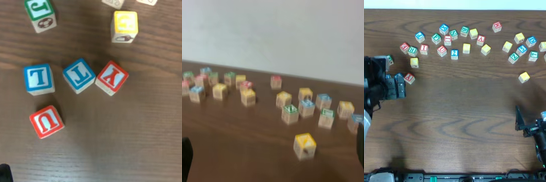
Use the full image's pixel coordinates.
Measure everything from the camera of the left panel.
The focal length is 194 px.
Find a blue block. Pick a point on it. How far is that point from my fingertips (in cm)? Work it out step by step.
Where the fingertips would meet: pixel (99, 175), depth ≈ 9.5 cm
Blue block: pixel (78, 75), depth ≈ 23.5 cm
Forward = object depth - fingertip depth = 23.5 - 9.5 = 14.0 cm
Right of the fingertips ≈ -2.7 cm
Down from the fingertips ≈ -7.3 cm
Distance = sqrt(forward^2 + right^2 + down^2) = sqrt(14.0^2 + (-2.7)^2 + (-7.3)^2) = 16.0 cm
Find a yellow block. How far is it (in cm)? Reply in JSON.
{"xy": [125, 26], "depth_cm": 24.8}
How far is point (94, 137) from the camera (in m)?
0.260
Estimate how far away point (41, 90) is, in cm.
23.1
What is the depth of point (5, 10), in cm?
26.3
